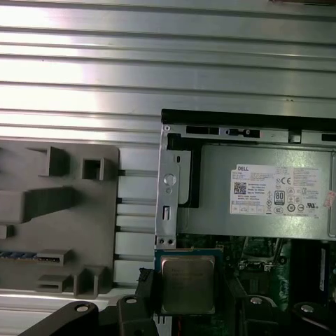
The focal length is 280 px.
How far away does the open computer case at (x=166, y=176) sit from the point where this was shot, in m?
Around 0.221 m.
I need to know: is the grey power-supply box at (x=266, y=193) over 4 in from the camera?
Yes.
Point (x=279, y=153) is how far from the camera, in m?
Its depth is about 0.233 m.
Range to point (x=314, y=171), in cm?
23.2 cm, roughly.
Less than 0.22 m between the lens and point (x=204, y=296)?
Yes.
